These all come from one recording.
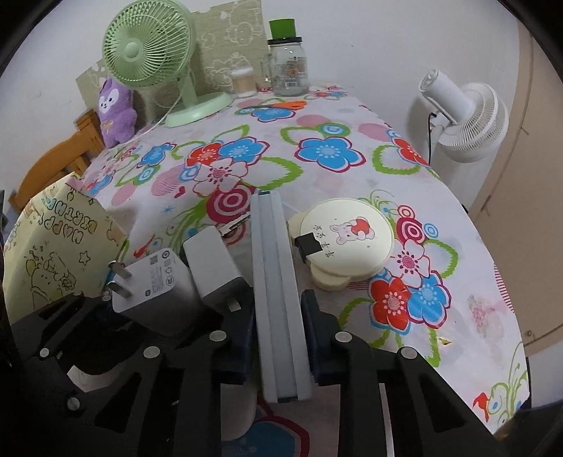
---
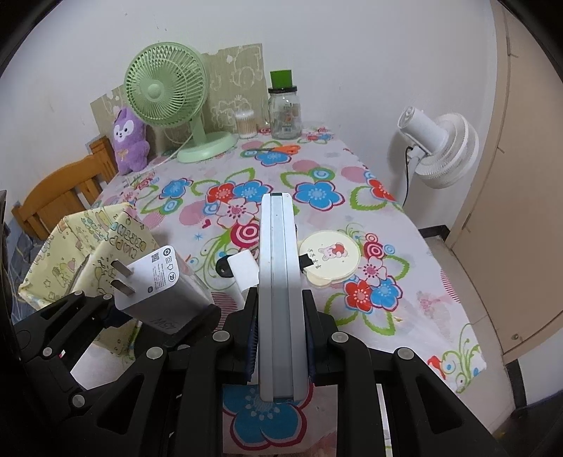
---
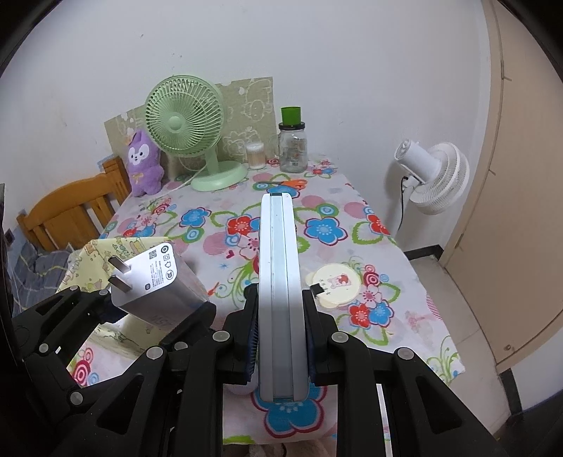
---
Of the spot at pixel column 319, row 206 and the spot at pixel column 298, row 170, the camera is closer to the spot at pixel column 319, row 206.
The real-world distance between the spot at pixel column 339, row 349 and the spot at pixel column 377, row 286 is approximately 26cm.
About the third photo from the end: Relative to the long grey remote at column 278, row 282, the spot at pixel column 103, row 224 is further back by 6cm.
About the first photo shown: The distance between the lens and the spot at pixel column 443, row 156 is 68cm.
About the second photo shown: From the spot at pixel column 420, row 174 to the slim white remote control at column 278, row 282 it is 70cm.
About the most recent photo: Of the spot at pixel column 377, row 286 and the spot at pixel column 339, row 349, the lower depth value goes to the spot at pixel column 339, row 349.
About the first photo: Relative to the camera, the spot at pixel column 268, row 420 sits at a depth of 9cm.
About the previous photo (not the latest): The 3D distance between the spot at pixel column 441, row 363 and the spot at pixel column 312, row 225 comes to 24cm.
